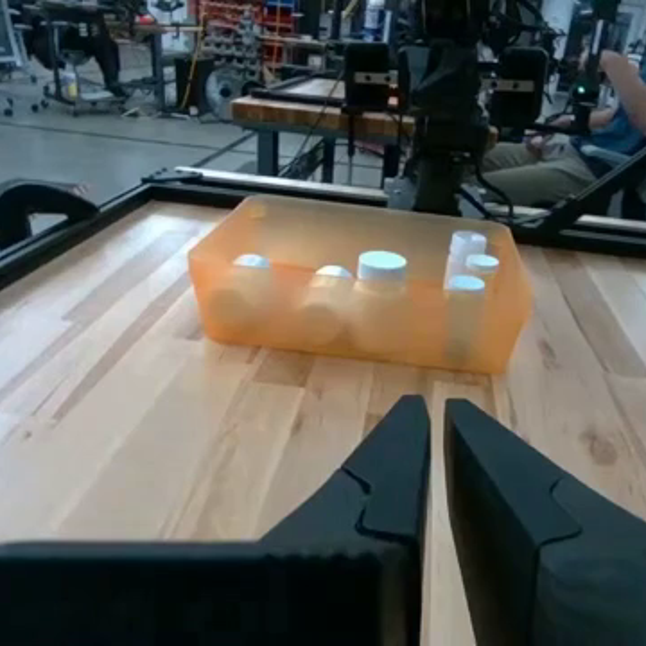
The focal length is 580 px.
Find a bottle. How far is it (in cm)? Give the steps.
Pixel: (381, 268)
Endpoints: (380, 252), (380, 354)
Apparent span = 354 - 252 = 102 px
Physical span ≈ 7.6 cm
Distance = focal length × physical span / apparent span = 580 × 7.6 / 102 = 43.2 cm
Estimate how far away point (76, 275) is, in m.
0.523
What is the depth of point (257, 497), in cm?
31.0
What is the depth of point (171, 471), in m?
0.323
